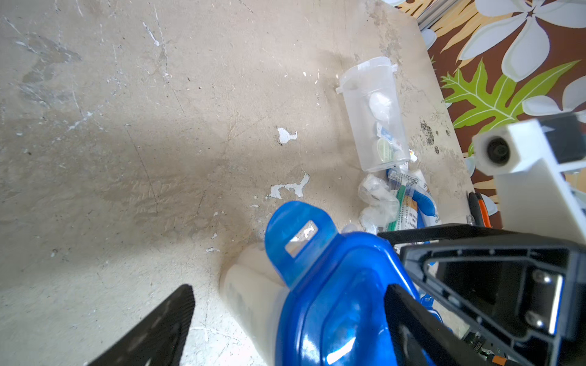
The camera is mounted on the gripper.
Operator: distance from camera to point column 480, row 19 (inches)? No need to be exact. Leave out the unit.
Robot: 22
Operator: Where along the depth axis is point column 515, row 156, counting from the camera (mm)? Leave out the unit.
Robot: 140
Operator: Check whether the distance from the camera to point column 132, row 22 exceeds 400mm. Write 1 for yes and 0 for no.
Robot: 0
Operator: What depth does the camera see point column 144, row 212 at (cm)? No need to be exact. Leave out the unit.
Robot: 18
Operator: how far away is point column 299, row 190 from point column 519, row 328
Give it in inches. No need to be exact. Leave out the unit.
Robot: 8
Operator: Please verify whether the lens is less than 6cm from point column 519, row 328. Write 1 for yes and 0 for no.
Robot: 0
